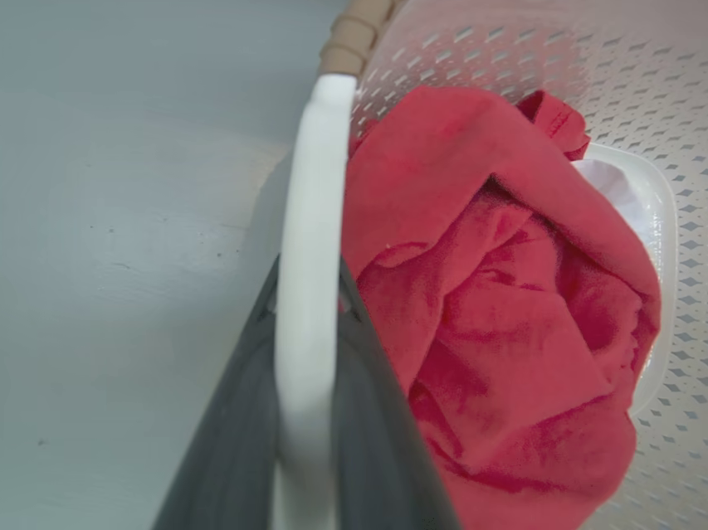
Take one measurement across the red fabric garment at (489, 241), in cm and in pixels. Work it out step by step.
True size ≈ 15.7 cm
Edges: (422, 88), (603, 500)
Size in the image = sqrt((603 - 422)^2 + (500 - 88)^2) = 450 px
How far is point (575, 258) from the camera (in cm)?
14.7
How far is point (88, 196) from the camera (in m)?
0.219
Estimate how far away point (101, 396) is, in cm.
22.2
